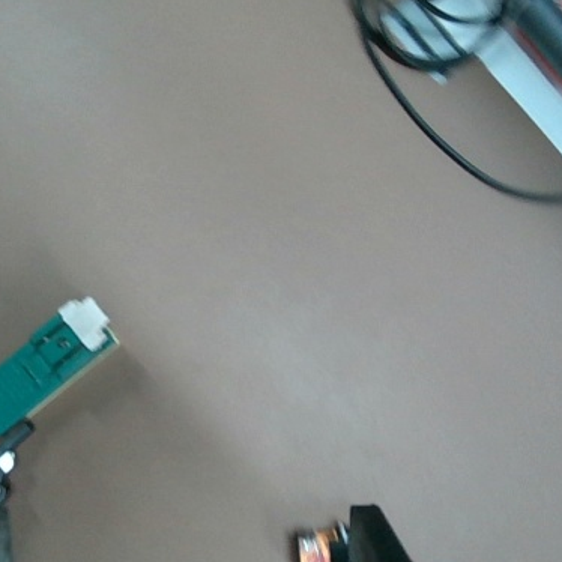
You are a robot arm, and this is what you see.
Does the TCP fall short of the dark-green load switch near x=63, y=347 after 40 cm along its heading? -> No
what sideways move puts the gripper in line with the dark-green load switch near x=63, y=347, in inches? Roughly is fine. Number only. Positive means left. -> +4
